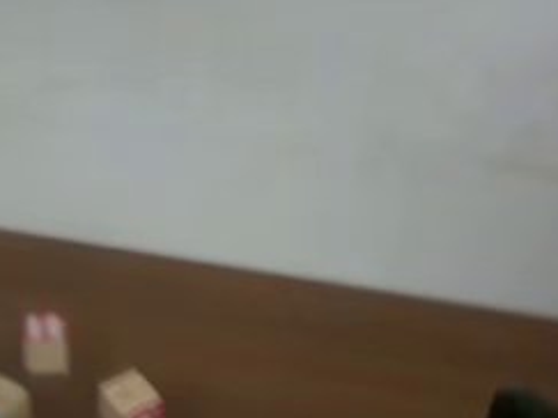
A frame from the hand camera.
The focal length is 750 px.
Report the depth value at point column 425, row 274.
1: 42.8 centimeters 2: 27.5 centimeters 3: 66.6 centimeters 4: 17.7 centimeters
3: 66.6 centimeters
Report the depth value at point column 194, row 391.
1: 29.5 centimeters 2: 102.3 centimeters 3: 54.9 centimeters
3: 54.9 centimeters
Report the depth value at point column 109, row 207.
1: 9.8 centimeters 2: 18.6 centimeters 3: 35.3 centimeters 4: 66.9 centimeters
4: 66.9 centimeters
